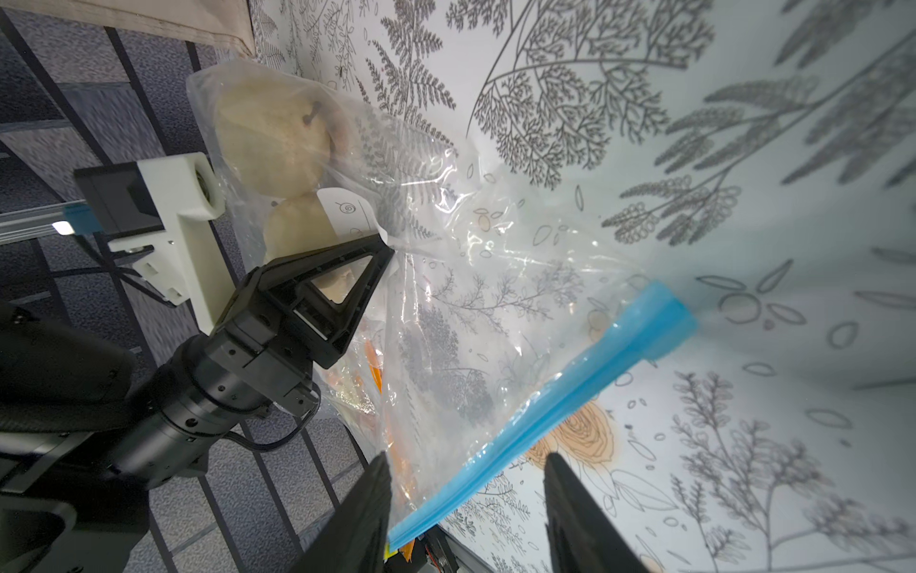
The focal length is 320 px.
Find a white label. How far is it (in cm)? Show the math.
Position in the image: (348, 209)
Edges: (333, 228), (370, 206)
Size in the image = sqrt((370 - 333)**2 + (228 - 206)**2) = 43 px
Physical size ~ 2.9 cm
Distance from the camera = focal length * physical size / size in the image = 320 * 2.9 / 43 = 21.6 cm
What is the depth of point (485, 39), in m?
0.11
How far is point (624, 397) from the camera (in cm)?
11.9
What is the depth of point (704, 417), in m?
0.10
